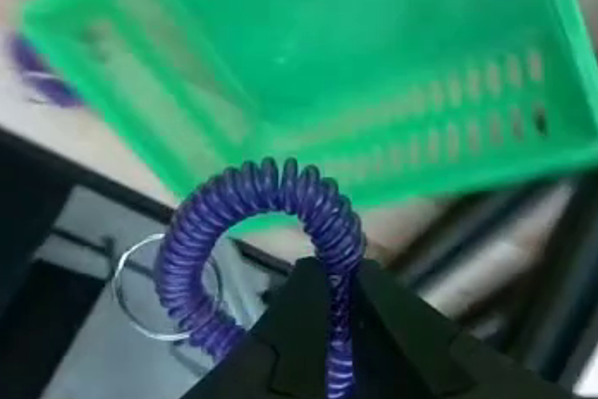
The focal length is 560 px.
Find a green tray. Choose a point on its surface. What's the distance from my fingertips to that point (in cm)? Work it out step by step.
Where the fingertips would meet: at (348, 289), depth ≈ 10.9 cm
Green tray: at (337, 26), depth ≈ 21.1 cm
Forward = object depth − fingertip depth = 21.1 − 10.9 = 10.2 cm
Right of the fingertips ≈ 0.6 cm
Down from the fingertips ≈ -8.2 cm
Straight-line distance = √(forward² + right² + down²) = √(10.2² + 0.6² + (-8.2)²) = 13.1 cm
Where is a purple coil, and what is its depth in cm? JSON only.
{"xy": [246, 191], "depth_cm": 9.9}
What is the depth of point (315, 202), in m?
0.098
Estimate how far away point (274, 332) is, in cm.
7.4
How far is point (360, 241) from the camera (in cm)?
10.2
